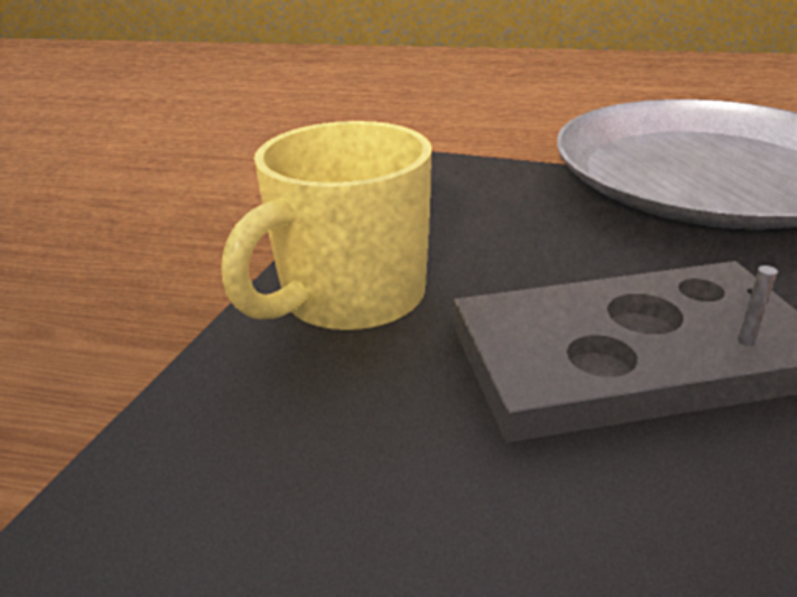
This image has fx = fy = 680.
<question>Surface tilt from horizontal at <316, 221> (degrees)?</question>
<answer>88°.</answer>
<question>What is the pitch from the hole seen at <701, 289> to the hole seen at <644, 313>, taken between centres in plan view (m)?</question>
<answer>0.032 m.</answer>
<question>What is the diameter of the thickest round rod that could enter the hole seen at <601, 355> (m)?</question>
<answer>0.025 m.</answer>
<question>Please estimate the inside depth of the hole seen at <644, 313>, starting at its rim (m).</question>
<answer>0.010 m.</answer>
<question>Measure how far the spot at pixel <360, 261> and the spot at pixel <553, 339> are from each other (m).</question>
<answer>0.081 m.</answer>
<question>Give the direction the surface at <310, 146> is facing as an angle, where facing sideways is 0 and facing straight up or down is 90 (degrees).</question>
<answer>1°.</answer>
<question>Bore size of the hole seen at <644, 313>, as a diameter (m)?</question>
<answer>0.029 m.</answer>
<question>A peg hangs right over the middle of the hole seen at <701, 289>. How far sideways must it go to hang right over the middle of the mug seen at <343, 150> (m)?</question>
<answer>0.150 m.</answer>
